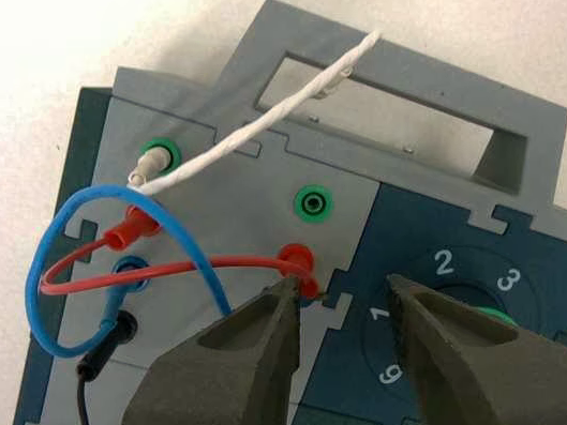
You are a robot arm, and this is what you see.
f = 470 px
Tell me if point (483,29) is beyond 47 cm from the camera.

no

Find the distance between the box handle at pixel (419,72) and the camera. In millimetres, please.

approx. 160 mm

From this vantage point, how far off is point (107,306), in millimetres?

approx. 177 mm

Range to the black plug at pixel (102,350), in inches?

approx. 6.3 in

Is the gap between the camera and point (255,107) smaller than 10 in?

yes

